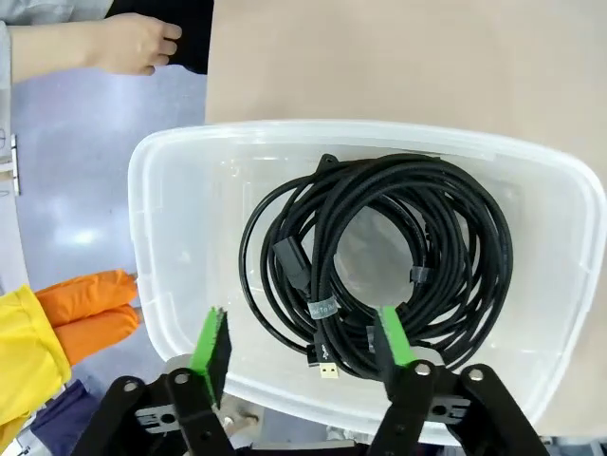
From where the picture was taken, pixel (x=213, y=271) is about 13.7 inches away.
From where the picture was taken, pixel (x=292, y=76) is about 11.7 inches away.
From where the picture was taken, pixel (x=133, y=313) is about 51.5 inches away.
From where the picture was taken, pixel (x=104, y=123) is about 62.7 inches away.
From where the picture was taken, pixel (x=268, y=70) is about 12.0 inches away.
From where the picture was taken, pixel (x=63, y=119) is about 67.8 inches away.
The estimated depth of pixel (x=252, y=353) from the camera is 12.2 inches.
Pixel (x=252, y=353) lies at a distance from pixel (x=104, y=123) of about 70.8 inches.
